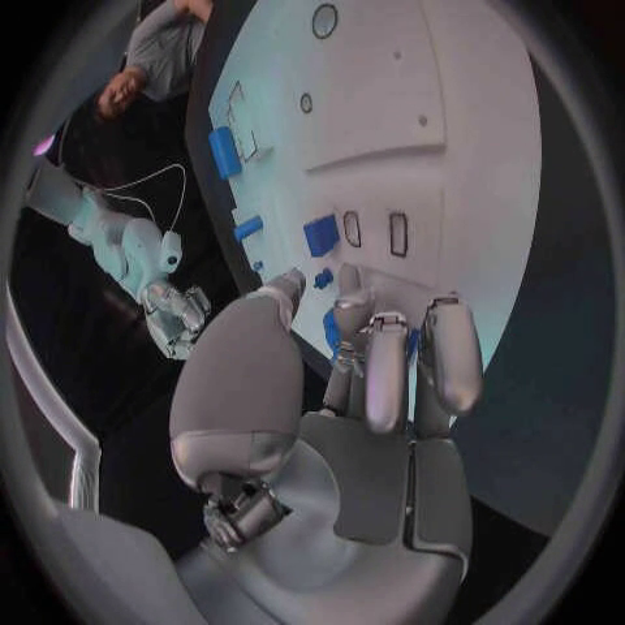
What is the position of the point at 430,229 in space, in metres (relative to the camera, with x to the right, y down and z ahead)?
(0.066, -0.038, 0.085)

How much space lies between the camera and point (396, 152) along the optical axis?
0.268 feet

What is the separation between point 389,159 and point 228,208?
356mm

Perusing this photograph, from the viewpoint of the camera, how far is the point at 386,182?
0.300 feet

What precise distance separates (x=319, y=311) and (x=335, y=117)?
187 mm

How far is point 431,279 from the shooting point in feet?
0.322

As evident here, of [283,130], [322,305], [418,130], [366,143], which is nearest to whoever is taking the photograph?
[418,130]

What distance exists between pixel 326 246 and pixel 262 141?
0.370ft

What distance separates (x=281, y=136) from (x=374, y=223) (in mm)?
111

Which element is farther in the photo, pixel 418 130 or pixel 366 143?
pixel 366 143

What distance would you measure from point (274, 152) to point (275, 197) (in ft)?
0.138

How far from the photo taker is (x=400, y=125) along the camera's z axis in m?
0.067

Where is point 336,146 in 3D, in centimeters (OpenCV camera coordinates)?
(1.5, -9.0, 10.0)

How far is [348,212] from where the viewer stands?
0.404 ft

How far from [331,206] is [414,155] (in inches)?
2.83

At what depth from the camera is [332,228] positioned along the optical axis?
13.6cm

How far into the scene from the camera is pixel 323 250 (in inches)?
5.15

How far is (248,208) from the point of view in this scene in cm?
24.5

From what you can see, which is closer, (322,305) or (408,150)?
(408,150)

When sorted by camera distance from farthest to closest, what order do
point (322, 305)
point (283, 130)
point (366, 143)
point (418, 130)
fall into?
1. point (322, 305)
2. point (283, 130)
3. point (366, 143)
4. point (418, 130)

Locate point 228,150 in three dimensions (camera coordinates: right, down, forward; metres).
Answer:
(-0.118, -0.176, 0.185)

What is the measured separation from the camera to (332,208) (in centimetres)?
13.3

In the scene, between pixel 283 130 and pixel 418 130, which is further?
pixel 283 130
